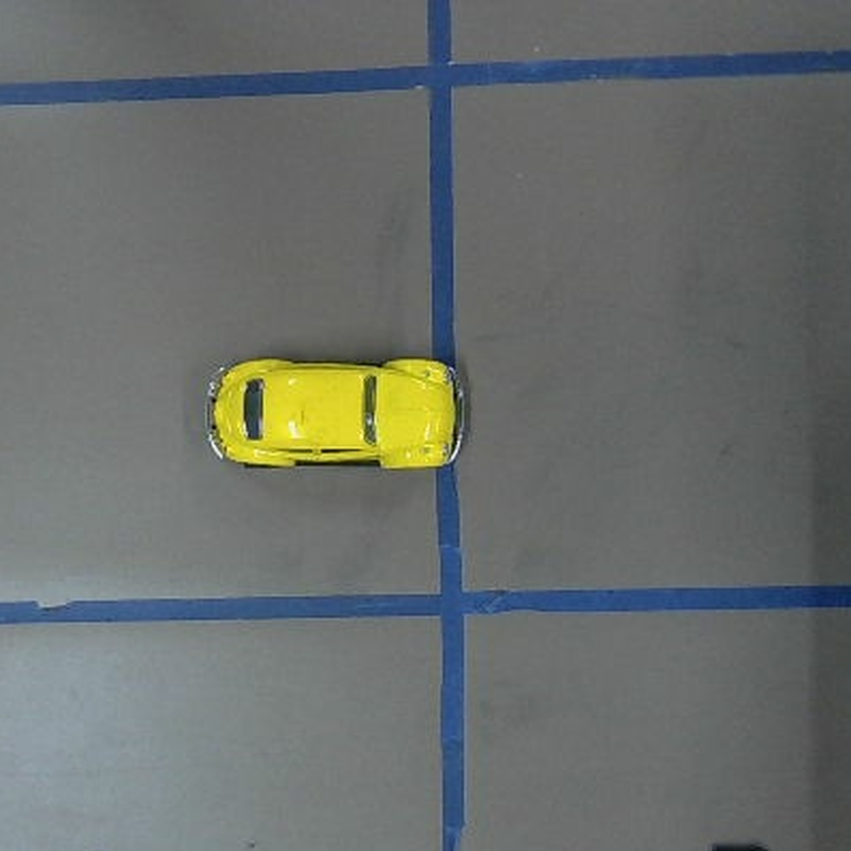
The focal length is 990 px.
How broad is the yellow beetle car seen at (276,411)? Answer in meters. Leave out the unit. 0.043
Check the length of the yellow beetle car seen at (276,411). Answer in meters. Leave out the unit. 0.114
